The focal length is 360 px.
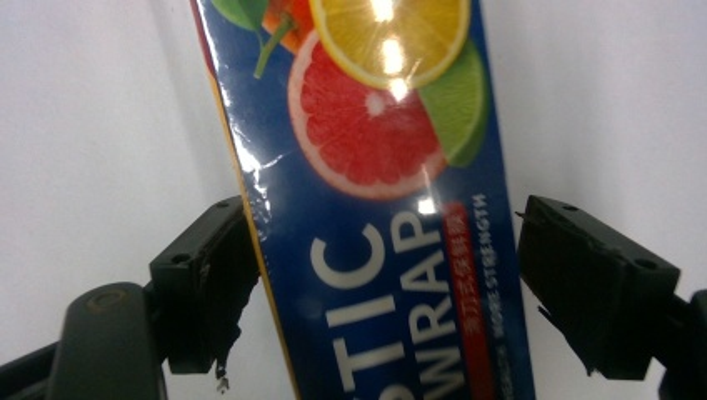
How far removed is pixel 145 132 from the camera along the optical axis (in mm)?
111

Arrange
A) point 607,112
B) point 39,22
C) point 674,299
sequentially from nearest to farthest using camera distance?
1. point 674,299
2. point 39,22
3. point 607,112

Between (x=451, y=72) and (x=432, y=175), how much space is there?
1.9cm

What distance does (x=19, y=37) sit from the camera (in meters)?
0.102

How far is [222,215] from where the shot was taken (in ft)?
0.266

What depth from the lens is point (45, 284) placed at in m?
0.113

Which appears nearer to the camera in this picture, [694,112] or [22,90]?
[22,90]

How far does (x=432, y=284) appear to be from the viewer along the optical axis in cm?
7.3

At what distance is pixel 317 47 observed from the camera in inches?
2.50

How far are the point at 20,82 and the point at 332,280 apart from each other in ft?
0.360

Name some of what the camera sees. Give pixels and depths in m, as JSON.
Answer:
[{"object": "box", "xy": [376, 167], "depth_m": 0.068}]

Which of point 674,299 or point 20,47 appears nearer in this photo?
point 674,299

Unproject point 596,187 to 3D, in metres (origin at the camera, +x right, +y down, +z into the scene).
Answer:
(0.091, -0.005, 0.135)

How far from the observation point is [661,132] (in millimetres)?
136

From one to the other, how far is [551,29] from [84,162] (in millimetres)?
158

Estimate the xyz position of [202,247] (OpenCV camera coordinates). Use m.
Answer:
(-0.028, 0.009, 0.068)

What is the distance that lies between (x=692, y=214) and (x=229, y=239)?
6.86 inches

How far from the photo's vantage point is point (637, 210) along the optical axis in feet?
0.457
